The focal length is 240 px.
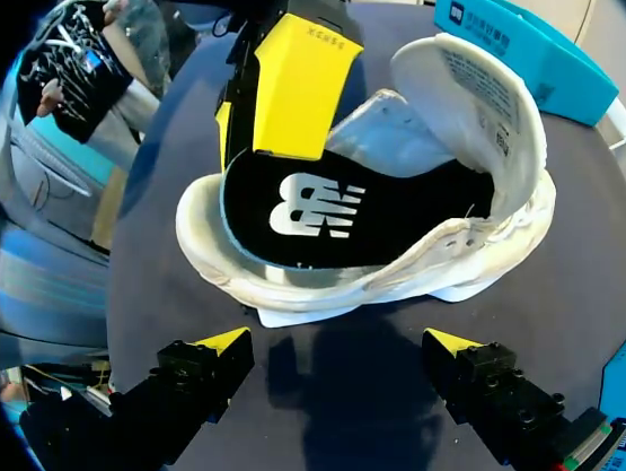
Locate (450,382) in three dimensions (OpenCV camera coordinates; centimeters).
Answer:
(5.4, 5.9, 7.0)

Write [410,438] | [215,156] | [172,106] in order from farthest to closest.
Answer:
[172,106]
[215,156]
[410,438]

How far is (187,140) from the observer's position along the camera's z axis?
292 mm

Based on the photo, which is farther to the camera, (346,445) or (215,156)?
(215,156)

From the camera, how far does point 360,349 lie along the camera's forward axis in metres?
0.166

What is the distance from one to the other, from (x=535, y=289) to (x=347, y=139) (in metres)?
0.218

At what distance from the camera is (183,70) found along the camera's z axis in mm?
422

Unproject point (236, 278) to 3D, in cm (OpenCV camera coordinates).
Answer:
(-3.5, 1.9, 10.3)

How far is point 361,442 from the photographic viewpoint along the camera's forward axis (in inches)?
5.36

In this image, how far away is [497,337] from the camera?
14.3 cm

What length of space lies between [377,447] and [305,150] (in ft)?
0.707

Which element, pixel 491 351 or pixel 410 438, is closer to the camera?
pixel 491 351

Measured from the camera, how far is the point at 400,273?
0.093m

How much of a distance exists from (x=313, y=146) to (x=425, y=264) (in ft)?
0.213

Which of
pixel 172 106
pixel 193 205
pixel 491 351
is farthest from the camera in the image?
pixel 172 106

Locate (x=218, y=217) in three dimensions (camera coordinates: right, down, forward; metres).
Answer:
(-0.044, -0.009, 0.104)

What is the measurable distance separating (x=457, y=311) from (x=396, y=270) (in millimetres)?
119

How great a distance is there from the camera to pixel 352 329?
0.173 meters

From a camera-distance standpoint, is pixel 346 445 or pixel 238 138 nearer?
pixel 238 138

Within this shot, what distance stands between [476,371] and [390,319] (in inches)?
4.54

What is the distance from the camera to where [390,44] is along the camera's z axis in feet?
1.024

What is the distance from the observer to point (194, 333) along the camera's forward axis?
0.193m

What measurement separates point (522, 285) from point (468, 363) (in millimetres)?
165
